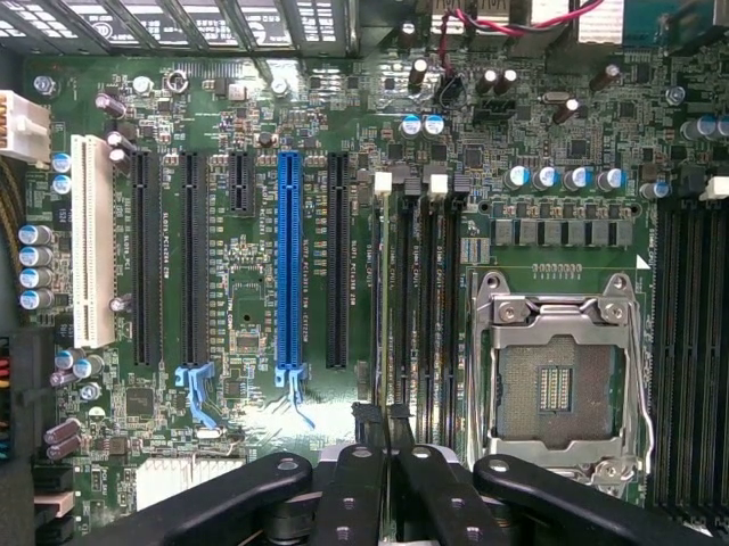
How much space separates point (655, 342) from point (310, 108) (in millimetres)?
183

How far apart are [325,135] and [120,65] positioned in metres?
0.093

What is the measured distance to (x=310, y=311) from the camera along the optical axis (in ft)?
0.640

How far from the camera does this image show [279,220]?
0.186 meters

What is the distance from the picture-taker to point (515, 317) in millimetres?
191

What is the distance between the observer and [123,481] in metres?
0.197

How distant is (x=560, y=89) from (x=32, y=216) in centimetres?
23.5

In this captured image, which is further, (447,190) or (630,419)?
(630,419)

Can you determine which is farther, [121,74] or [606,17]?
[121,74]

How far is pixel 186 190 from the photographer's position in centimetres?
18.5

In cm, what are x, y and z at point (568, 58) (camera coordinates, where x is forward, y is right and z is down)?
(17.9, 8.3, -8.9)

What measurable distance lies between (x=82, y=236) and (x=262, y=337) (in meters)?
0.083

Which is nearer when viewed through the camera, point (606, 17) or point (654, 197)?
point (606, 17)

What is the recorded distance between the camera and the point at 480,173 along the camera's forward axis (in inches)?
7.62

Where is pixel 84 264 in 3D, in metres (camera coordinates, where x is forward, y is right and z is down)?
(0.180, -0.113, -0.006)

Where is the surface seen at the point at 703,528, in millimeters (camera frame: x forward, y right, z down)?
(187, 143, 106)

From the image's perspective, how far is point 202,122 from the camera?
191mm

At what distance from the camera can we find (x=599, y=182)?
0.192 m

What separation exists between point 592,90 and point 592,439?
153mm

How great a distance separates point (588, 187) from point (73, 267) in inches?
8.90

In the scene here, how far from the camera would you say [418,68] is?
0.180 meters
